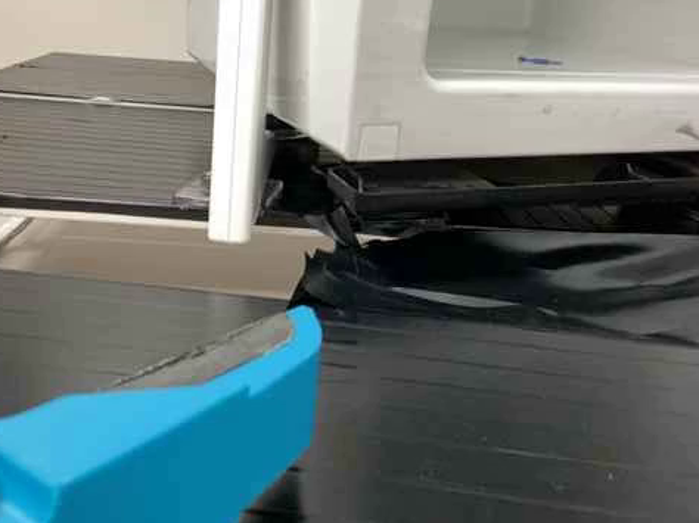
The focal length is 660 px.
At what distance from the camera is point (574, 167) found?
37.3 cm

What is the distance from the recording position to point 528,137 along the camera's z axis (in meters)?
0.326

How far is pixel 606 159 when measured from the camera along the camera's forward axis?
382 mm

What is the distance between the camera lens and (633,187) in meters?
0.368

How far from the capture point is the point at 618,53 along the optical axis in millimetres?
502

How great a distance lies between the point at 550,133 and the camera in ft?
1.087
